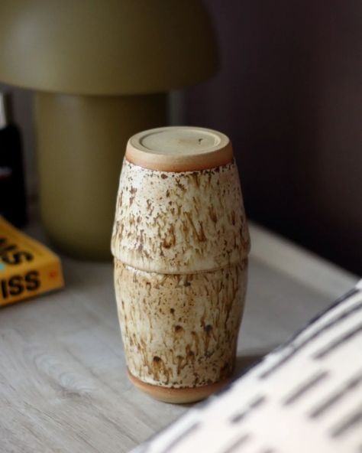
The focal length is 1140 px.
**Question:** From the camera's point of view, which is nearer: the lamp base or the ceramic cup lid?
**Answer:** the ceramic cup lid

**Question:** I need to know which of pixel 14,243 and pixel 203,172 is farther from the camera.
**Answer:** pixel 14,243

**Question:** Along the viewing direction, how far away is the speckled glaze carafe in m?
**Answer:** 0.735 m

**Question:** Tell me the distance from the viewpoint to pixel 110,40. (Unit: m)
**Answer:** 0.866 m

